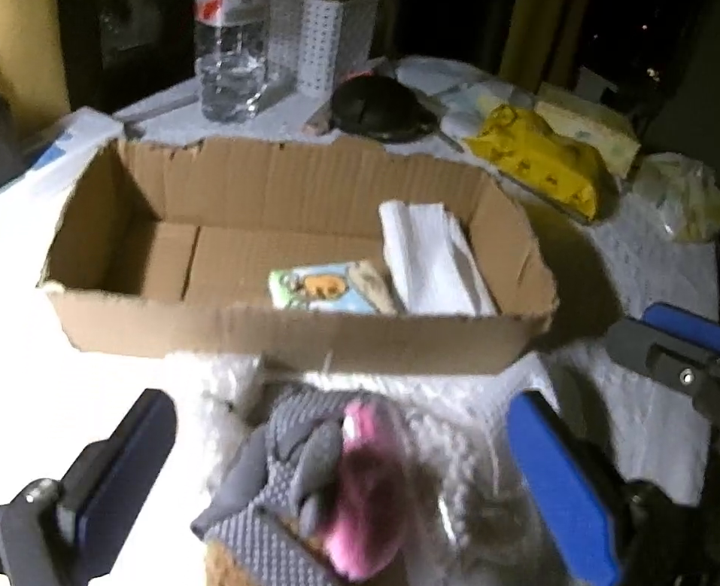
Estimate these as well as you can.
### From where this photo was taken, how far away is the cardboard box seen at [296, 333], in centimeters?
20.9

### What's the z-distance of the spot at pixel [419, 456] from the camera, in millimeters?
178

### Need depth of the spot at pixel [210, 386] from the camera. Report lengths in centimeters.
20.1

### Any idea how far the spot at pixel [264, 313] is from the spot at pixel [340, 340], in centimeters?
4.3

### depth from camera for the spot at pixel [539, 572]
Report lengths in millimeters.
192

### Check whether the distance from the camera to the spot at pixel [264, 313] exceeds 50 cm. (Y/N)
N

